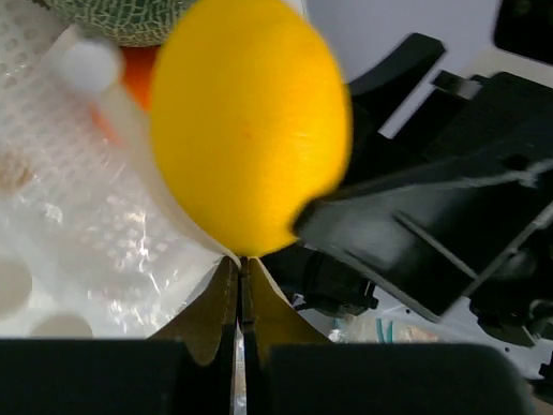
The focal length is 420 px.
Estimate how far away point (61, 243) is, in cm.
32.5
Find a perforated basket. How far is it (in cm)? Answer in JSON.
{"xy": [35, 236], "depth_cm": 30.7}
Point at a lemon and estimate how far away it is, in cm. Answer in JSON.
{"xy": [252, 105], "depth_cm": 11.4}
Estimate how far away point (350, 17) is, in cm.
61.1
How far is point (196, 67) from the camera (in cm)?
11.6
